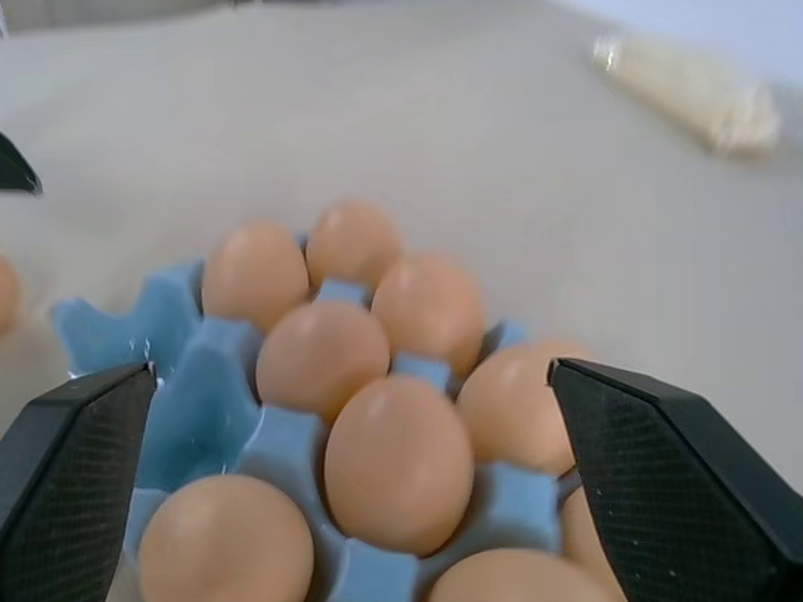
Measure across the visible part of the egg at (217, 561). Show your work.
Actual span ≈ 4.1 cm
Endpoints: (144, 537), (306, 591)
Span in the image = √((306 - 144)² + (591 - 537)²) = 171 px
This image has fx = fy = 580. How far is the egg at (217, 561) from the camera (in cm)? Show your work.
Depth = focal length × actual span / span in the image = 580 × 4.1 / 171 = 13.9 cm
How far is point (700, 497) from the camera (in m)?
0.07
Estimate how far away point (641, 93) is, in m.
0.51
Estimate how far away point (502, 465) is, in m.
0.17
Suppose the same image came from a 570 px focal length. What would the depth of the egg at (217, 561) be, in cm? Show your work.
Depth = focal length × actual span / span in the image = 570 × 4.1 / 171 = 13.7 cm
